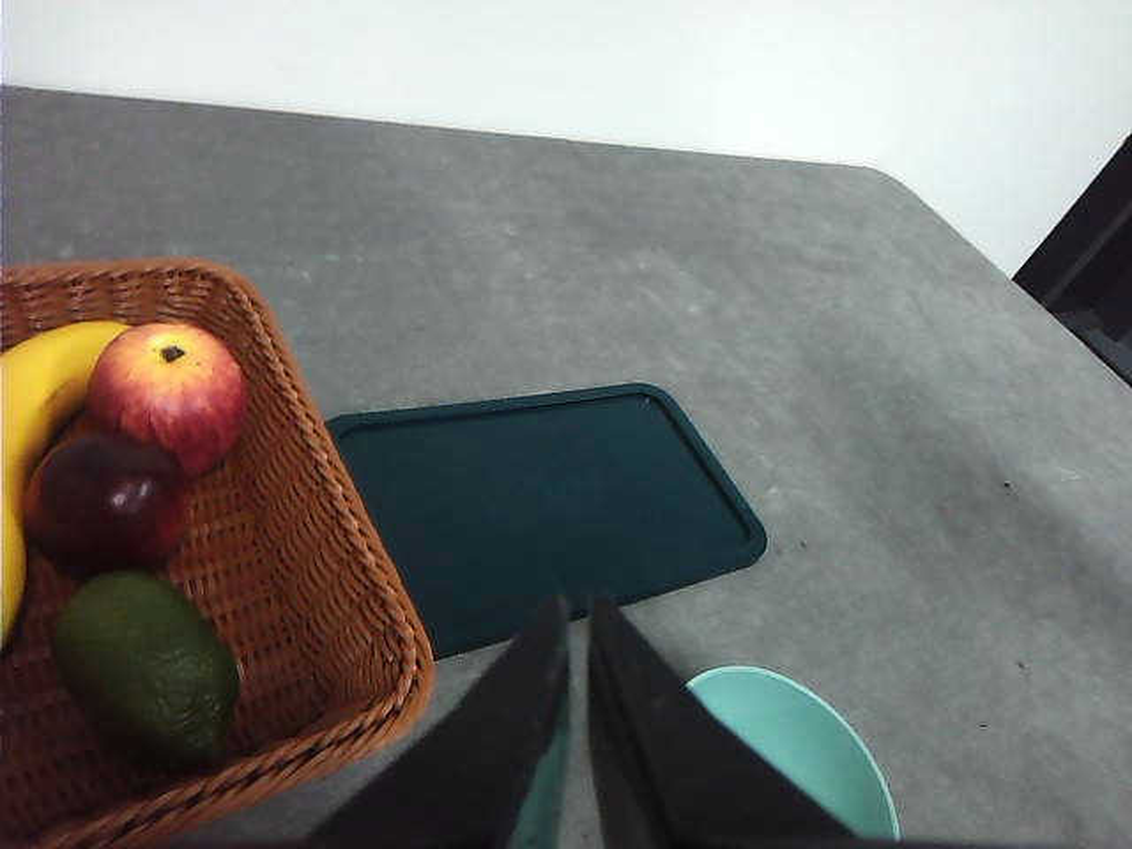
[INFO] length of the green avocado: 81 mm
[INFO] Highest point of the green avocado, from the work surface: 63 mm
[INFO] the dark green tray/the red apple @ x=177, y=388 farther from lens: the dark green tray
